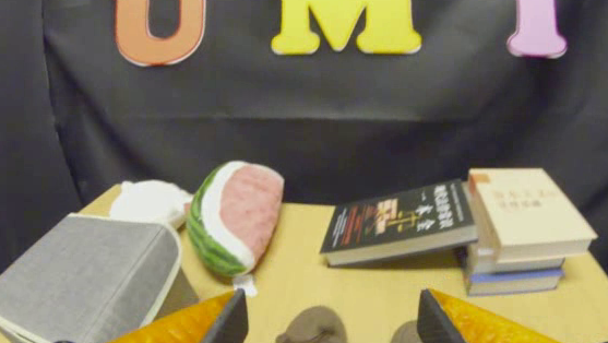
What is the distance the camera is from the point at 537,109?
2.285 feet

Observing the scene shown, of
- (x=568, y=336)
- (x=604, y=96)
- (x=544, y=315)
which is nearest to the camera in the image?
(x=568, y=336)

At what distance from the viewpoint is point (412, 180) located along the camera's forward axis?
2.788ft

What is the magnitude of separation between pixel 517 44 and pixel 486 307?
0.637 m

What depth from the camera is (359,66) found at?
2.459 feet

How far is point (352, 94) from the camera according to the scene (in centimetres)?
78.3

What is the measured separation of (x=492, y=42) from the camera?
0.651m

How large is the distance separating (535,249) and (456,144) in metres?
0.431

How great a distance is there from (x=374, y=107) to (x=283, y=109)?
0.716ft

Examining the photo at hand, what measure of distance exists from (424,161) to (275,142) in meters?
0.370

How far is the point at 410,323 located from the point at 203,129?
0.730m

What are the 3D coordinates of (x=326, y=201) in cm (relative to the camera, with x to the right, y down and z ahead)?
(5.9, 9.1, 92.1)

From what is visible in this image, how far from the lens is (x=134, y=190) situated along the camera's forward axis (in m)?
0.680

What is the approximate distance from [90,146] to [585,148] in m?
1.451

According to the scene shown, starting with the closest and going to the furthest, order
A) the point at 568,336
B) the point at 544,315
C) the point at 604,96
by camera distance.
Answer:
1. the point at 568,336
2. the point at 544,315
3. the point at 604,96

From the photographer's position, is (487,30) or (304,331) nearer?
(304,331)

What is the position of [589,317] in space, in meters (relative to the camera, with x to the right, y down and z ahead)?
(0.413, 0.274, 0.350)

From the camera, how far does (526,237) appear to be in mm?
416

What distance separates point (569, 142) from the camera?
698 millimetres

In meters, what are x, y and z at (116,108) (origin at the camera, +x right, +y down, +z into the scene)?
(-0.557, -0.192, 0.911)

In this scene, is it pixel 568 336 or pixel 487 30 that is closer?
pixel 568 336

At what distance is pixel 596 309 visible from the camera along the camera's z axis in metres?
0.358

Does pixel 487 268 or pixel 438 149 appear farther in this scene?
pixel 438 149
